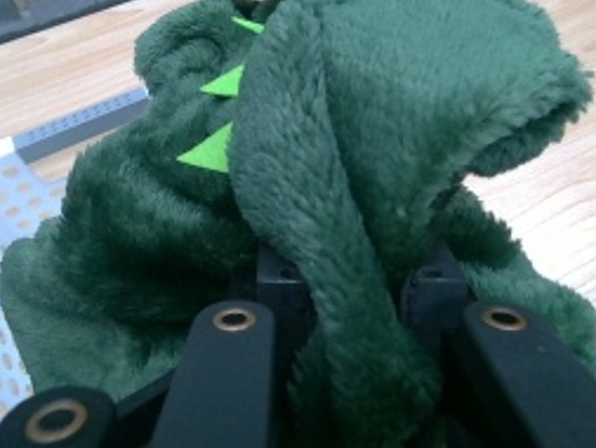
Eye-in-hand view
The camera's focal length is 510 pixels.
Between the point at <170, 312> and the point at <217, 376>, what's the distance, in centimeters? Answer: roughly 6.5 cm
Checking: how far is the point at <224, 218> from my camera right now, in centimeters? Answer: roughly 10.5 cm
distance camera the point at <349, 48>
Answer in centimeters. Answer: roughly 8.2 cm
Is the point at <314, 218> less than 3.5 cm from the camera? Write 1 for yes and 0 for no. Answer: 0
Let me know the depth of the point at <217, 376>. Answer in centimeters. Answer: roughly 6.2 cm
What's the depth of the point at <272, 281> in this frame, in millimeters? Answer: roughly 80 mm
